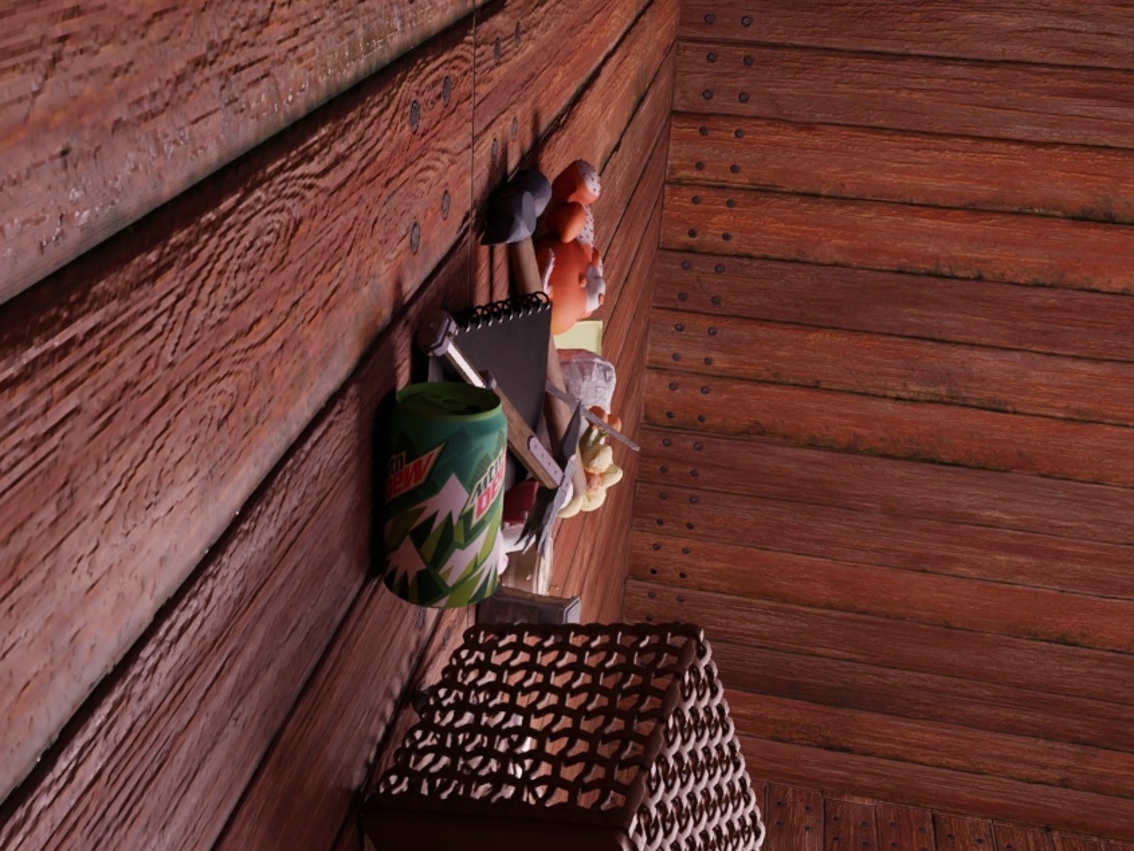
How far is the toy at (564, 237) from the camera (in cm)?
127.1
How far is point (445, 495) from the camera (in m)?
0.82
